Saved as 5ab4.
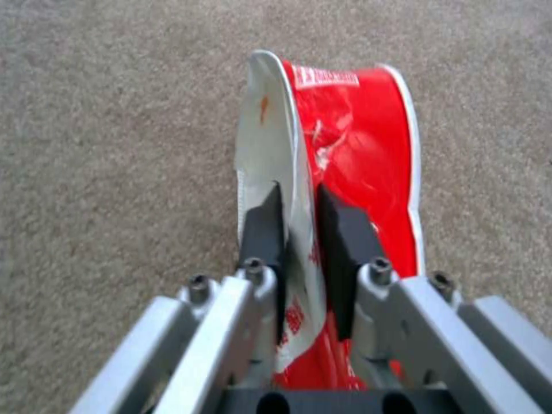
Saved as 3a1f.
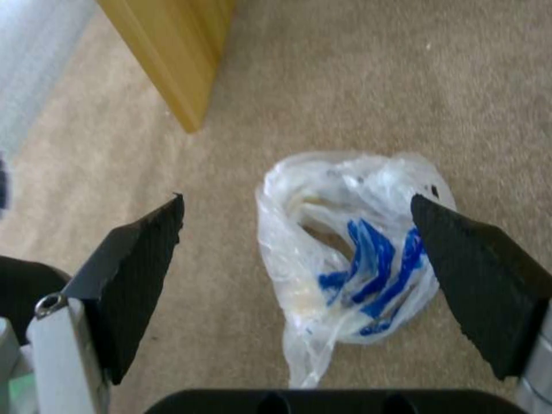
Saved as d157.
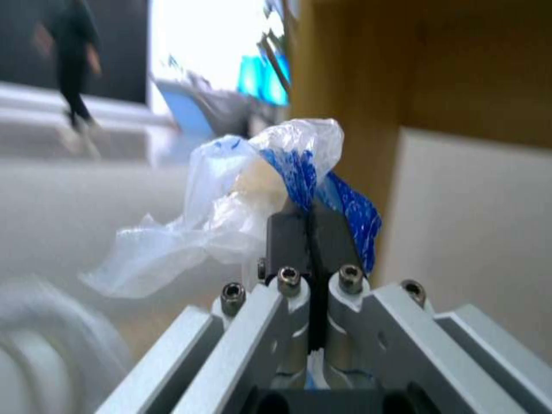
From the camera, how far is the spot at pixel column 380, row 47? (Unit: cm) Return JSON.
{"estimate_cm": 46.6}
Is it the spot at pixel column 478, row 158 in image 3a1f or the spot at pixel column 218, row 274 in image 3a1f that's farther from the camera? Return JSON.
{"estimate": "spot at pixel column 218, row 274 in image 3a1f"}
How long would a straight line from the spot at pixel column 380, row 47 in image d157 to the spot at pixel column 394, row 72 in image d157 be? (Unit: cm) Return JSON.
{"estimate_cm": 6.3}
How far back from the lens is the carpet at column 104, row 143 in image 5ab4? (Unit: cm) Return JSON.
{"estimate_cm": 17.2}
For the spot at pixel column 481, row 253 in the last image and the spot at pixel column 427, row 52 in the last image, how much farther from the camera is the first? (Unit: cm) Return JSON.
{"estimate_cm": 18.3}
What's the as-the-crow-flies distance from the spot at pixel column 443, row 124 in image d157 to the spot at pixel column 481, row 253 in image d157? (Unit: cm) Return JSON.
{"estimate_cm": 35.8}
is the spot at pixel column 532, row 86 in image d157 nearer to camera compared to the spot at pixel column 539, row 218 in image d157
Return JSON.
{"estimate": true}
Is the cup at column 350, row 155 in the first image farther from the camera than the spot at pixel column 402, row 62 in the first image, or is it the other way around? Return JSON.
{"estimate": "spot at pixel column 402, row 62 in the first image"}
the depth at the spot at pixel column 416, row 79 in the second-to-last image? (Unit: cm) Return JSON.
{"estimate_cm": 30.6}
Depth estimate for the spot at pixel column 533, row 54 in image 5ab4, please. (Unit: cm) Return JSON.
{"estimate_cm": 29.8}
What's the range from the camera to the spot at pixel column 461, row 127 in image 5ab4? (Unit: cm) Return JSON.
{"estimate_cm": 23.0}
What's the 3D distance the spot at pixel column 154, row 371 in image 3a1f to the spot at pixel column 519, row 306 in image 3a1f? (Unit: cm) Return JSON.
{"estimate_cm": 31.1}
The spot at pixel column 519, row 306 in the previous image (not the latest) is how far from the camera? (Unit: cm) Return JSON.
{"estimate_cm": 6.9}
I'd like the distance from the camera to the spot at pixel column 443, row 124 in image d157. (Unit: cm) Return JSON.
{"estimate_cm": 58.4}
